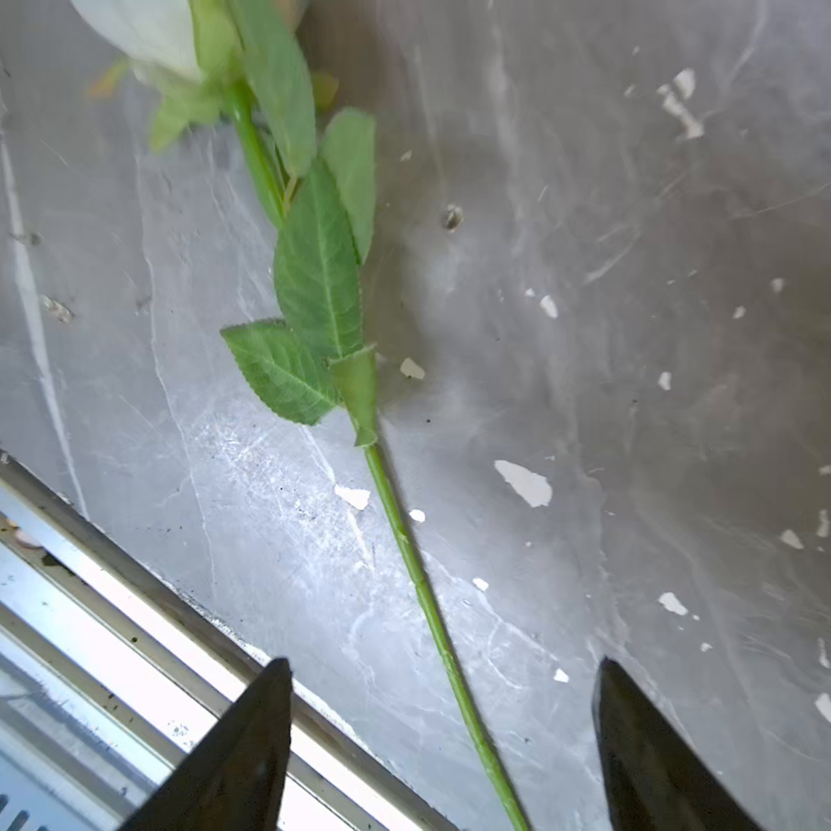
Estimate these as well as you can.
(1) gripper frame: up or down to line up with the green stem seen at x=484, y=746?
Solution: The gripper should go down.
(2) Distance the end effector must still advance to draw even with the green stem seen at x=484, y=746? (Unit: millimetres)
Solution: Around 56 millimetres to go.
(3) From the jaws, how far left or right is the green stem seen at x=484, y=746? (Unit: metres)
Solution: 0.019 metres right or so.
